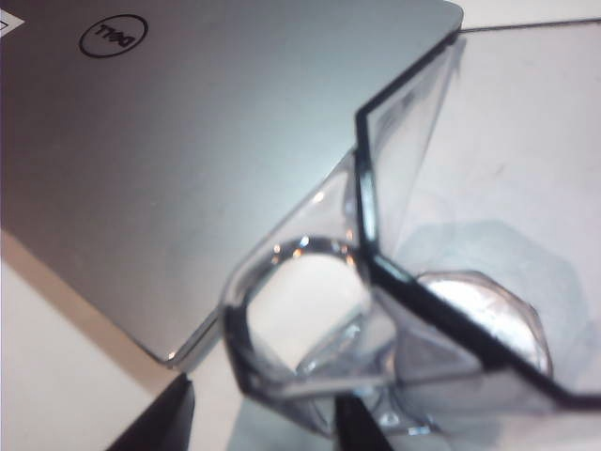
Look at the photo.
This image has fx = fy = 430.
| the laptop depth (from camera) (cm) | 20.0 |
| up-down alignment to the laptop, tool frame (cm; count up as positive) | +1.5 |
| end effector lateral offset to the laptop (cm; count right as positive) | -5.8 |
